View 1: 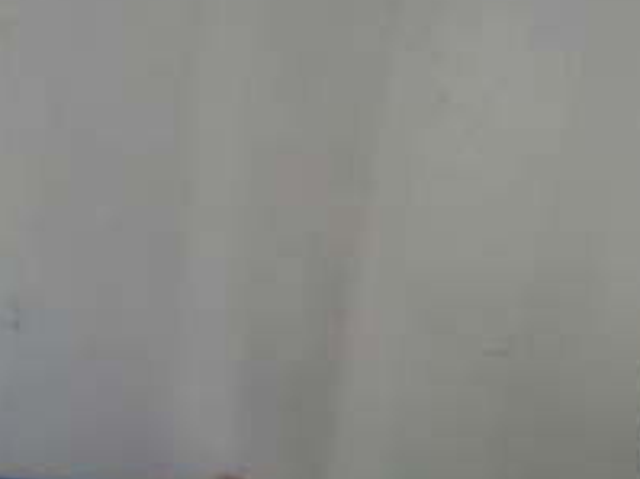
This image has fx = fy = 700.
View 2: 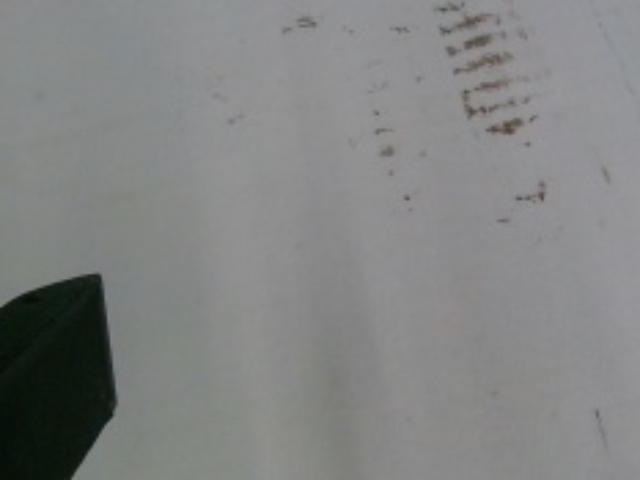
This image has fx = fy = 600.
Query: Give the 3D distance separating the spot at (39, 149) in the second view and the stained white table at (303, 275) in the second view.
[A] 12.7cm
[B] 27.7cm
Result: [A]
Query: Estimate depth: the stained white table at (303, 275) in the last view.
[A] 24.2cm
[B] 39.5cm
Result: [A]
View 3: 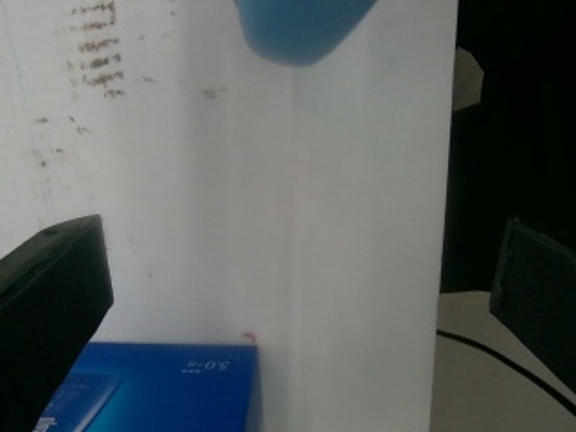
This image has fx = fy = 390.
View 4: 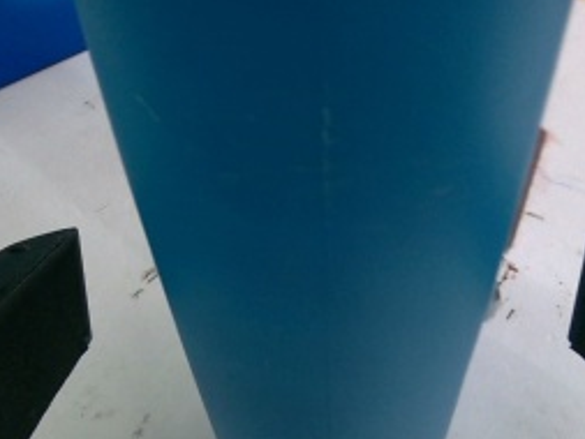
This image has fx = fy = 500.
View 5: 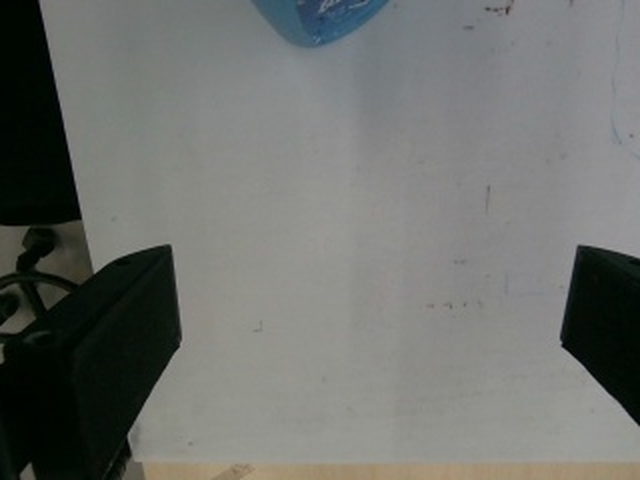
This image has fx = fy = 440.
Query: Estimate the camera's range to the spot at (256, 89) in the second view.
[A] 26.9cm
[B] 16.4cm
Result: [A]
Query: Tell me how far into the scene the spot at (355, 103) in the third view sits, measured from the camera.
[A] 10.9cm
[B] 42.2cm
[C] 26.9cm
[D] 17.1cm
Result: [C]
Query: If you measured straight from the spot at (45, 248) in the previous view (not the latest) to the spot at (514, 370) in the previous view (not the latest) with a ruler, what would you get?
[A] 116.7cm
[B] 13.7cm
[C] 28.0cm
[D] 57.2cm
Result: [B]
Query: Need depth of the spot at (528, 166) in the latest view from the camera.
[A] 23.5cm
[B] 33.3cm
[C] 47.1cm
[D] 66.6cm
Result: [A]
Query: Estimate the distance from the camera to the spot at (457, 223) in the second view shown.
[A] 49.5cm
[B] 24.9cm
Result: [B]
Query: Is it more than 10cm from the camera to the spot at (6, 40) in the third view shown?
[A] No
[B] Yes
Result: [B]
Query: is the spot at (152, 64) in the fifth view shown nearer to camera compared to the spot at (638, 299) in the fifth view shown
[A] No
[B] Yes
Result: [A]
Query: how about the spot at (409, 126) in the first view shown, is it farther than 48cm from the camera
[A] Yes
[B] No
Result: [B]
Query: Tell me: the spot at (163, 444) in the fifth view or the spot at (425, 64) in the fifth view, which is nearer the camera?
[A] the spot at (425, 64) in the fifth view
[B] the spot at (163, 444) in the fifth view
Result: [A]
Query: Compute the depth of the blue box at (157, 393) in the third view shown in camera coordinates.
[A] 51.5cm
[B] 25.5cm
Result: [B]
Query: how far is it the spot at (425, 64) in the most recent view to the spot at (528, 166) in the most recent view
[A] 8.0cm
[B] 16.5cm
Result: [A]
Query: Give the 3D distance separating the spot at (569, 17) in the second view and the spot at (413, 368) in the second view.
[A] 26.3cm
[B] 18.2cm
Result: [B]
